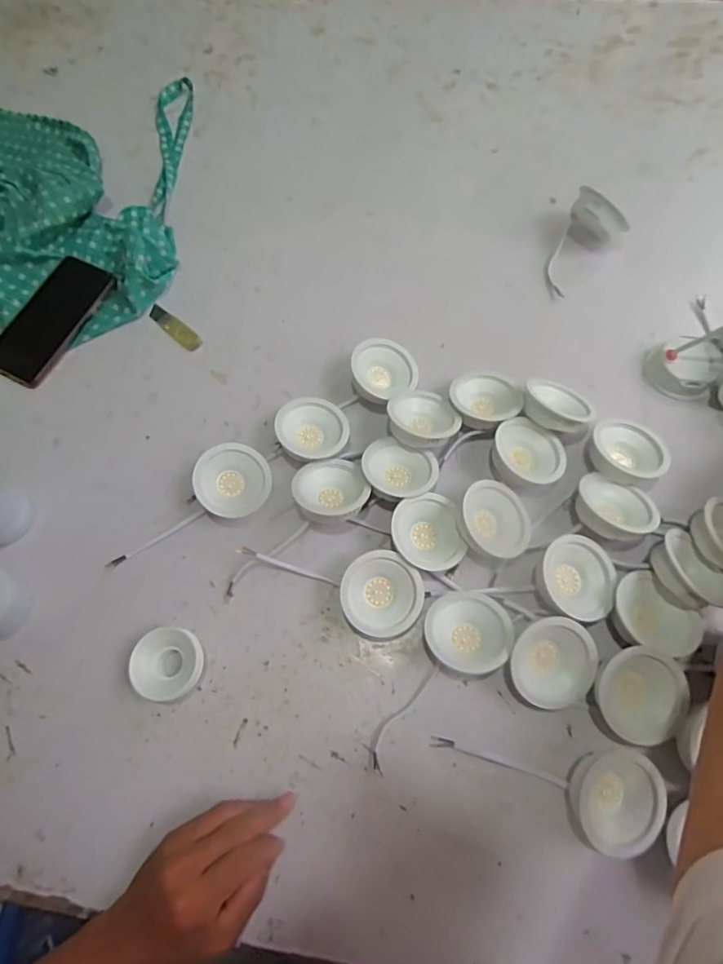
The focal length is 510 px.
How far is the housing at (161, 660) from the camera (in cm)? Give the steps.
Opposite edges: (127, 665), (204, 665)
Actual size ≈ 6.6 cm
Apparent size = 204 - 127 = 77 px
Depth = focal length × actual size / apparent size = 510 × 6.6 / 77 = 43.7 cm
